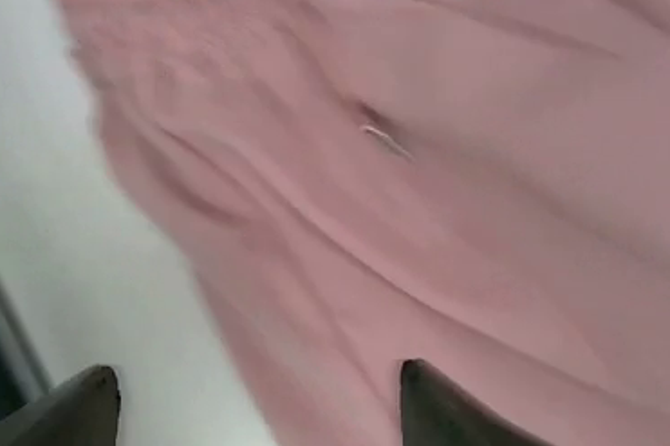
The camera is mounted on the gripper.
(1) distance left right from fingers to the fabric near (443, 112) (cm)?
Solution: right 7.6cm
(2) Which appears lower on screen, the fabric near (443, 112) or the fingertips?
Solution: the fingertips
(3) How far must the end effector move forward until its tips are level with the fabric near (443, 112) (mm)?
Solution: approx. 175mm
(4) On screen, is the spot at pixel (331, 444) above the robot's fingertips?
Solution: no
